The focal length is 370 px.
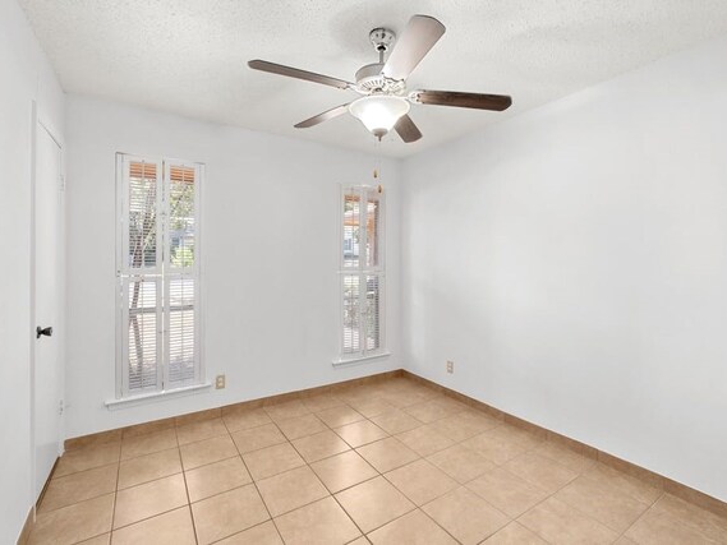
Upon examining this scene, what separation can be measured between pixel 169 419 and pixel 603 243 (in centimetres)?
355

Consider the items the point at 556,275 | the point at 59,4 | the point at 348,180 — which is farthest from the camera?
the point at 348,180

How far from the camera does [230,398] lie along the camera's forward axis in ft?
10.7

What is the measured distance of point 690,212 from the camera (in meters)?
2.10

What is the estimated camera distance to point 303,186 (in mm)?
3632

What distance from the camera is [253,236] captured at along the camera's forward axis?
336 centimetres

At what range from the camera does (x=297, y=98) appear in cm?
269

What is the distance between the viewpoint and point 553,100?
2742mm

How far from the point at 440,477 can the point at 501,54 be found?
8.56 feet

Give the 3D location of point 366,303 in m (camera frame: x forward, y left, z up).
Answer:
(4.07, -0.03, -0.34)

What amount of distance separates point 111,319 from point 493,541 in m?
2.90

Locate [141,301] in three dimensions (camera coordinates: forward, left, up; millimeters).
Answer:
(2876, 1748, -231)

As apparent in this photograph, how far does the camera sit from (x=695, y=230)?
6.83ft

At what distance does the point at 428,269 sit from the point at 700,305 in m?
2.25

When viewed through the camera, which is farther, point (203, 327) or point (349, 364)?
point (349, 364)

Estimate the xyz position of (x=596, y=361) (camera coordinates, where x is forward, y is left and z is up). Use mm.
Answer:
(2540, -1611, -619)

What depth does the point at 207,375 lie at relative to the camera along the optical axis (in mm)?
3150

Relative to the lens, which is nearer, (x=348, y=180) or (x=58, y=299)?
(x=58, y=299)

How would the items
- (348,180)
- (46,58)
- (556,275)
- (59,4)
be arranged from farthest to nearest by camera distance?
(348,180)
(556,275)
(46,58)
(59,4)

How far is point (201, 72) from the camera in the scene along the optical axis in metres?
2.32

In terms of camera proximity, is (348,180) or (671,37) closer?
(671,37)

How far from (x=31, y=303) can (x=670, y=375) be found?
3575mm

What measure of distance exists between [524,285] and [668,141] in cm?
131
